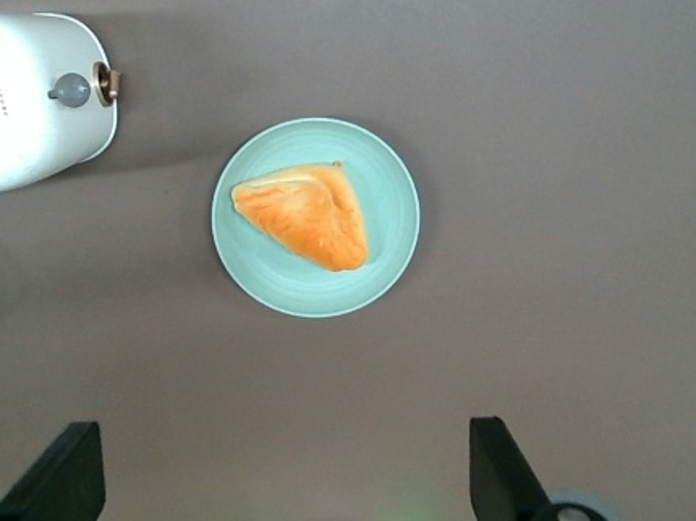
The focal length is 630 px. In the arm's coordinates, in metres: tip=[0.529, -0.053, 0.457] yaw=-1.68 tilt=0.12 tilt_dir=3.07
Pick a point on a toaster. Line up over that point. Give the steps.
Toaster: at (26, 110)
Where the gripper would land: (319, 139)
Offset right in the picture ≈ -0.201 m
Offset up in the picture ≈ 0.049 m
Picture right, in the arm's axes = (cos(yaw), sin(yaw)) = (cos(-1.68), sin(-1.68)) = (-0.109, -0.994)
Picture up, in the arm's axes = (-sin(yaw), cos(yaw)) = (0.994, -0.109)
Move = offset right × picture right + offset up × picture up = -0.201 × (-0.109, -0.994) + 0.049 × (0.994, -0.109) = (0.071, 0.194) m
Target = tip + move = (0.529, -0.053) + (0.071, 0.194) = (0.600, 0.141) m
Distance to move = √(0.071² + 0.194²) = 0.207 m
Lined up before moving (within 0.02 m)? 0.207 ≥ 0.02, so no
